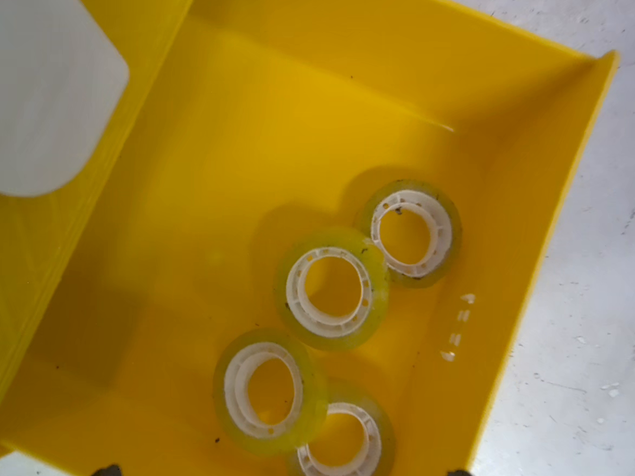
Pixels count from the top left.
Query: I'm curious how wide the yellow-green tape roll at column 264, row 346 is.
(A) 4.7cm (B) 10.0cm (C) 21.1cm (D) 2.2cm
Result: A
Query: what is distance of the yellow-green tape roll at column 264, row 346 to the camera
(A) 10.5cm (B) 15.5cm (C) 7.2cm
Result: B
